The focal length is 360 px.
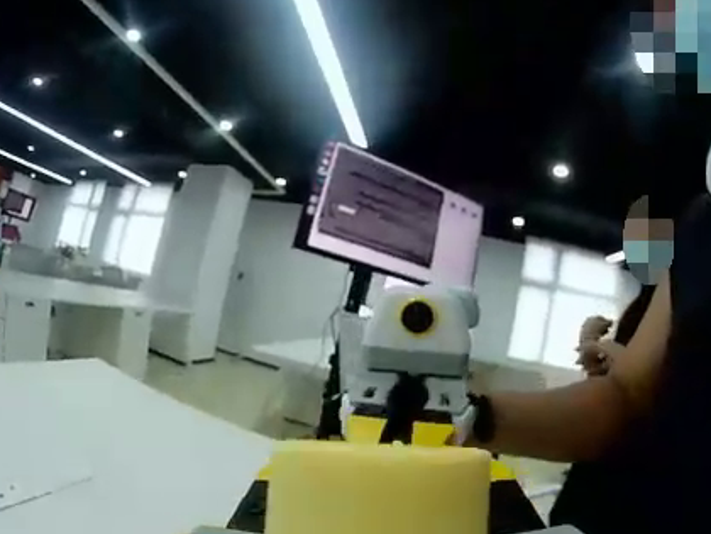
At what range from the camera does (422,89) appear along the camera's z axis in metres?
2.638

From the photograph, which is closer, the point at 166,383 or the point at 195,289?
the point at 166,383

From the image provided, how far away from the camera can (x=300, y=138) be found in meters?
3.810

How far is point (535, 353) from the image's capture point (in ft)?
13.989

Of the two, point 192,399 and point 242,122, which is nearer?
point 192,399

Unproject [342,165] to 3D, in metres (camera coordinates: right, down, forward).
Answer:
(-0.038, -0.291, 0.999)

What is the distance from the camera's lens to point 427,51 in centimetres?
220.9

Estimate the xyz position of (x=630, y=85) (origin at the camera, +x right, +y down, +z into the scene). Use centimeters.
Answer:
(192.1, -136.2, 174.8)

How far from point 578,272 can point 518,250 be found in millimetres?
985

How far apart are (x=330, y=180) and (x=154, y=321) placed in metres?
3.954

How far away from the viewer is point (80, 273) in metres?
3.542

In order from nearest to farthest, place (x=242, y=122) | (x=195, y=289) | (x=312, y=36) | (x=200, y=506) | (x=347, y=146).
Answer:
(x=200, y=506), (x=347, y=146), (x=312, y=36), (x=242, y=122), (x=195, y=289)

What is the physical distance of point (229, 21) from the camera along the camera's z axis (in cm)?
214.5

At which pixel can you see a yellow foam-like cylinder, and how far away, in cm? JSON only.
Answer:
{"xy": [376, 519], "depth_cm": 4.5}

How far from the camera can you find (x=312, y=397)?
2550 mm

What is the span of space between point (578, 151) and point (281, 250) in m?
3.926

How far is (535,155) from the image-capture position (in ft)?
10.076

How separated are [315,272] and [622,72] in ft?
13.820
